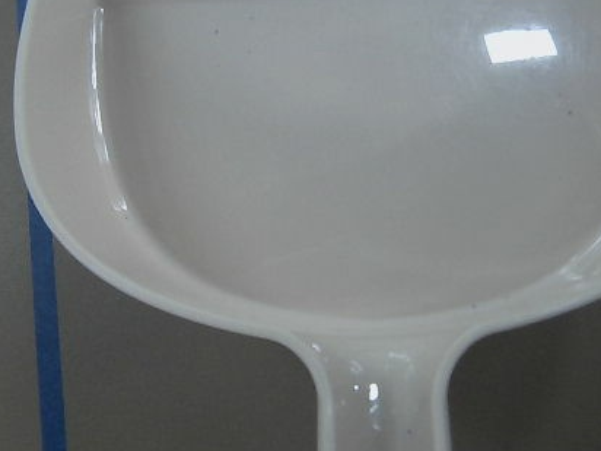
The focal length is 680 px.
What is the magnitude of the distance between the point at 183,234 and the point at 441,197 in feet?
0.292

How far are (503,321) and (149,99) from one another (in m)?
0.146

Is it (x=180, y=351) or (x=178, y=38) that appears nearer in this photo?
(x=178, y=38)

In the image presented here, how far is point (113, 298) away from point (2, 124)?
0.342 feet

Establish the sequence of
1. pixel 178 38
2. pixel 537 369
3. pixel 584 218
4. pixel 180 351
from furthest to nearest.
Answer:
pixel 180 351
pixel 537 369
pixel 178 38
pixel 584 218

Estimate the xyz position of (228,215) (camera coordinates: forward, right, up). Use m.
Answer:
(0.236, -0.025, 0.004)

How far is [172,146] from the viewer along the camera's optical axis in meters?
0.241

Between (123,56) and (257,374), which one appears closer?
(123,56)

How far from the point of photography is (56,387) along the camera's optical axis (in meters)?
0.296

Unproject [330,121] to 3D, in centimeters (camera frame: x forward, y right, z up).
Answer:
(23.2, 1.0, 3.6)

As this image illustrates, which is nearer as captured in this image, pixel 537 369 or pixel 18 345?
pixel 537 369

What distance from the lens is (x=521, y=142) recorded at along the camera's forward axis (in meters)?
0.230

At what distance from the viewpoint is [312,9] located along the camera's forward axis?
0.808 ft

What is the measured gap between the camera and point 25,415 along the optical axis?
0.967 feet

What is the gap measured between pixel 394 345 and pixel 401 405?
0.015 metres

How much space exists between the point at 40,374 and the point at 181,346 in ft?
0.203

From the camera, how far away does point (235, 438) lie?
282 mm

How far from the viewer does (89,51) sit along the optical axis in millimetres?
247

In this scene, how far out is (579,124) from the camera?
0.232m

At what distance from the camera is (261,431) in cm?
28.1

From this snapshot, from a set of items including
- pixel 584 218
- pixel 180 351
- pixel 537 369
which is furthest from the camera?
pixel 180 351

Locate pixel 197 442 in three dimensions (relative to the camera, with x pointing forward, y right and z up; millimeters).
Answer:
(283, -42, -89)

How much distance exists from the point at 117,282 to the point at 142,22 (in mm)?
111
